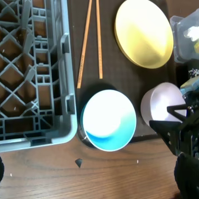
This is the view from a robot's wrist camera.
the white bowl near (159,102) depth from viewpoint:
431 mm.
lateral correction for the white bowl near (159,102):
Right.
